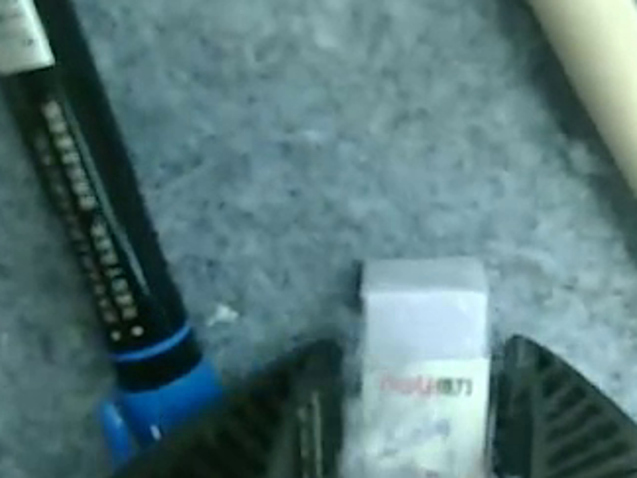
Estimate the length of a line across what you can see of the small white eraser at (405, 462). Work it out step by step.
Actual size ≈ 1.7 cm
Opposite edges: (356, 461), (484, 464)
Apparent size = √((484 - 356)² + (464 - 461)²) = 128 px
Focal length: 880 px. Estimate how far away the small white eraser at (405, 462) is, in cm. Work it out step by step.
Distance from the camera = focal length · actual size / apparent size = 880 · 1.7 / 128 = 11.7 cm
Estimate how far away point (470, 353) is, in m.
0.110
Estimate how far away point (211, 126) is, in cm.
11.7
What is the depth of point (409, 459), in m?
0.116
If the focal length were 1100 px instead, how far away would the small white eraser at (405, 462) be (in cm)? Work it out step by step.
Distance from the camera = focal length · actual size / apparent size = 1100 · 1.7 / 128 = 14.6 cm
